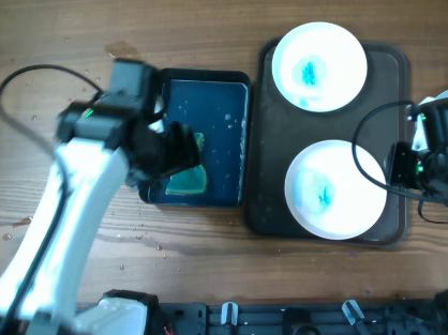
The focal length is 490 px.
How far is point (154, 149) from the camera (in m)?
0.629
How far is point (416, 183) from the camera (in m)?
0.695
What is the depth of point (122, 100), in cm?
56.7
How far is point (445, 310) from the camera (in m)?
0.704
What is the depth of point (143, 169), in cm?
63.9
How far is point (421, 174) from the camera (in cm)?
66.4
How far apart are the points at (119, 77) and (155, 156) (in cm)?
11.8
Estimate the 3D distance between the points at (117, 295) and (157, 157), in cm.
21.6
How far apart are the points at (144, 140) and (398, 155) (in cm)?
35.8
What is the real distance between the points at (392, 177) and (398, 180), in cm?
1.0
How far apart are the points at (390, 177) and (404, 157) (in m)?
0.035
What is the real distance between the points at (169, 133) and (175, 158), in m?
0.037
